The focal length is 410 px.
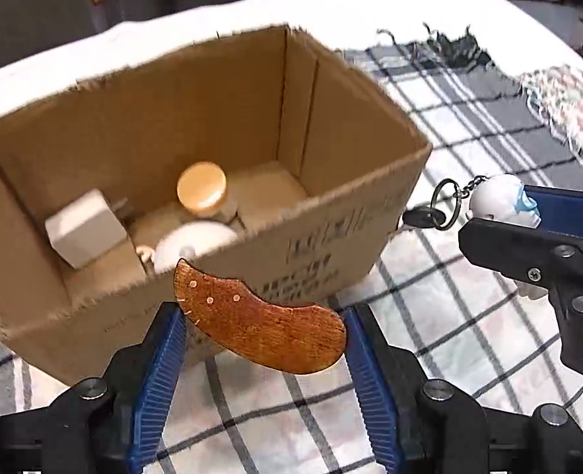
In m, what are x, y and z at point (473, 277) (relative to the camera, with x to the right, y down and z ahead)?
(0.165, 0.038, 0.340)

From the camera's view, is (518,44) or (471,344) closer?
(471,344)

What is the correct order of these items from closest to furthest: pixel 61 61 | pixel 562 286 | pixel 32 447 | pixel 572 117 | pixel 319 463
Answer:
pixel 32 447 → pixel 562 286 → pixel 319 463 → pixel 61 61 → pixel 572 117

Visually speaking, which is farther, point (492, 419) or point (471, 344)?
point (471, 344)

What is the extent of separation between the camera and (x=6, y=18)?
16.42 inches

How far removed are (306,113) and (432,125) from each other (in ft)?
0.683

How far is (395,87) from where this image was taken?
470 mm

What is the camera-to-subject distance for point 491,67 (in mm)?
527

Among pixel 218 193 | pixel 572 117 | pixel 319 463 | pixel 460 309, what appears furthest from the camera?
pixel 572 117

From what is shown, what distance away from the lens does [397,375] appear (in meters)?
0.087

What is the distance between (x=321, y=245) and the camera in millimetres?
212

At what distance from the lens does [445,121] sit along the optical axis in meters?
0.446

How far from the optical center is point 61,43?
0.480 m

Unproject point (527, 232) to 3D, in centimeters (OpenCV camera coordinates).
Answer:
(8.0, 0.0, 12.2)

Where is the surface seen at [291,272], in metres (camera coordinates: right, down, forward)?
(0.000, 0.019, 0.219)

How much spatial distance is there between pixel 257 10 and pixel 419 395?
605mm

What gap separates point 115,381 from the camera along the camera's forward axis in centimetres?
8.1

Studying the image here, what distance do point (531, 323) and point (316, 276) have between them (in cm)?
22.4

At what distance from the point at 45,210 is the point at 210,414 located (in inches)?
7.56

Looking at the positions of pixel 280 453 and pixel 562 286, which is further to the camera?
pixel 280 453

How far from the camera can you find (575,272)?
9.7 centimetres

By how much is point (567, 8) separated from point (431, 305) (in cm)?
415.1

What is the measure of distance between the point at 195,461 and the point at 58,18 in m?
0.582
